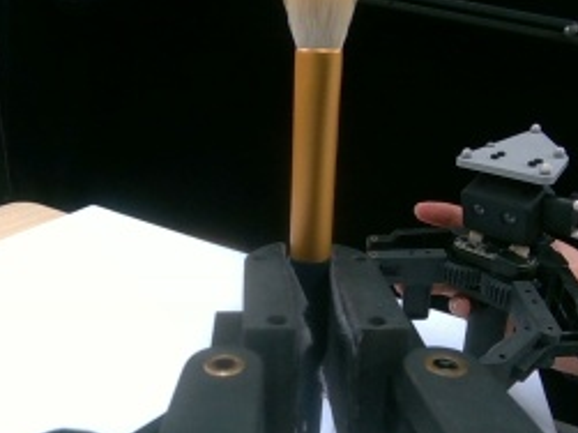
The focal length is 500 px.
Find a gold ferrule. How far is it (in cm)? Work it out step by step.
Pixel: (316, 61)
Edge pixels: (309, 261), (319, 50)
Size in pixels = sqrt((319 - 309)**2 + (261 - 50)**2) = 211 px
Physical size ~ 4.1 cm
Depth = focal length * physical size / size in pixels = 500 * 4.1 / 211 = 9.7 cm
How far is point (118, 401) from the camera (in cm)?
30.8
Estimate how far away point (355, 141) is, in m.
1.136
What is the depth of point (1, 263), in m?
0.435
